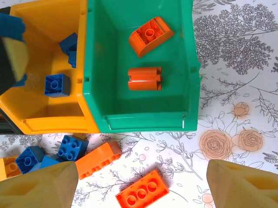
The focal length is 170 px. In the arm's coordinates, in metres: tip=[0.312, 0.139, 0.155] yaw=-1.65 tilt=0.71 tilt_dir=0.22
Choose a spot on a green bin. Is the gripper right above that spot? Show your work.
Green bin: at (143, 121)
Going straight down, the gripper lands at: (167, 154)
Error right in the image ≈ -0.022 m
Error up in the image ≈ 0.040 m
Image right, in the arm's axes = (cos(yaw), sin(yaw)) = (cos(-1.65), sin(-1.65)) = (-0.079, -0.997)
Image up, in the arm's axes = (-sin(yaw), cos(yaw)) = (0.997, -0.079)
Move = error right * image right + error up * image up = -0.022 * (-0.079, -0.997) + 0.040 * (0.997, -0.079) = (0.042, 0.019) m
Target = tip + move = (0.312, 0.139) + (0.042, 0.019) = (0.354, 0.158) m
Length of the move = sqrt(0.042^2 + 0.019^2) = 0.046 m
Lined up (within 0.02 m)? 0.046 >= 0.02, so no
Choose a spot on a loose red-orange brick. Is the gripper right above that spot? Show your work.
Loose red-orange brick: at (142, 193)
Going straight down, the gripper lands at: (167, 154)
Error right in the image ≈ -0.033 m
Error up in the image ≈ -0.049 m
Image right, in the arm's axes = (cos(yaw), sin(yaw)) = (cos(-1.65), sin(-1.65)) = (-0.079, -0.997)
Image up, in the arm's axes = (-sin(yaw), cos(yaw)) = (0.997, -0.079)
Move = error right * image right + error up * image up = -0.033 * (-0.079, -0.997) + (-0.049) * (0.997, -0.079) = (-0.046, 0.037) m
Target = tip + move = (0.312, 0.139) + (-0.046, 0.037) = (0.266, 0.176) m
Length of the move = sqrt((-0.046)^2 + 0.037^2) = 0.059 m
Lined up (within 0.02 m)? 0.059 >= 0.02, so no
